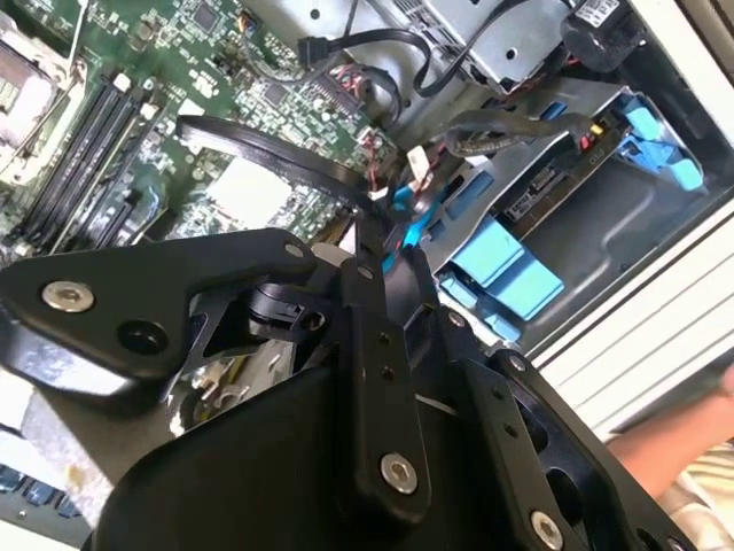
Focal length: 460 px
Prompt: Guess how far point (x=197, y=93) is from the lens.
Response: That's 29.5cm.

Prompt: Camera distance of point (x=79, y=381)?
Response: It's about 6.3cm away.

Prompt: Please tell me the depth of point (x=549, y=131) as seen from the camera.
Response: Around 15.4cm.

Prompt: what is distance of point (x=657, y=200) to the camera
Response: Roughly 22.7cm from the viewpoint.

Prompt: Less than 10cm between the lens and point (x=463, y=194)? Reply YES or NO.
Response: NO

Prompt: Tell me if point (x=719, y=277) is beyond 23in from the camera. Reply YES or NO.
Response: NO

